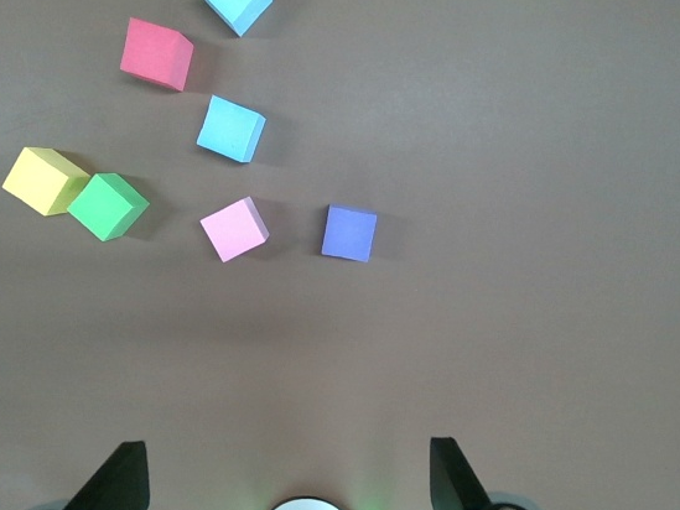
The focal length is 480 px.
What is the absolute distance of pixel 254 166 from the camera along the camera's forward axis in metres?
0.64

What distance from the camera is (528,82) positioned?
2.058 feet

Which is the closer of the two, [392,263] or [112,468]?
[112,468]

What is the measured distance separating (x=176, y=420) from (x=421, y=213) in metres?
0.47

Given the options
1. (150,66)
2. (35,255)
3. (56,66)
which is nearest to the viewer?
(150,66)

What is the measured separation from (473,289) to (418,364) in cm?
13.4

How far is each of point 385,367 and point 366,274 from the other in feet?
0.46

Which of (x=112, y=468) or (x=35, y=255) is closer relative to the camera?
(x=112, y=468)

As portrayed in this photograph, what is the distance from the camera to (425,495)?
731 millimetres

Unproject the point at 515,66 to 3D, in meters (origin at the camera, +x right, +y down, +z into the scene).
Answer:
(0.223, -0.240, 0.624)

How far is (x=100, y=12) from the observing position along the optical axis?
1.972ft

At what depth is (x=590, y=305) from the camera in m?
0.68

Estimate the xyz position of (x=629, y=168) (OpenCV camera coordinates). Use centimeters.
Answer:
(38.2, -11.4, 64.8)

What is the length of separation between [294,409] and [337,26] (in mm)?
528

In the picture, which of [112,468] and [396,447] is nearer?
[112,468]

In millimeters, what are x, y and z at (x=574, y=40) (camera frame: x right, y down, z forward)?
(294, -270, 620)

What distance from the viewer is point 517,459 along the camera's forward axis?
2.371 feet

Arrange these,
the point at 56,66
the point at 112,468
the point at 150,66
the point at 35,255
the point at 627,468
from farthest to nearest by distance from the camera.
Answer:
the point at 627,468
the point at 35,255
the point at 56,66
the point at 150,66
the point at 112,468

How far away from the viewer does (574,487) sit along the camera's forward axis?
0.73 metres

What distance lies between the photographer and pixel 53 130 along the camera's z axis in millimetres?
624

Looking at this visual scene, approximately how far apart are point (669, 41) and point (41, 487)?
109.1 cm

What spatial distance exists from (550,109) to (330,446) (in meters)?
0.56

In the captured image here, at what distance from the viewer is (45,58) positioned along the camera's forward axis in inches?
23.96
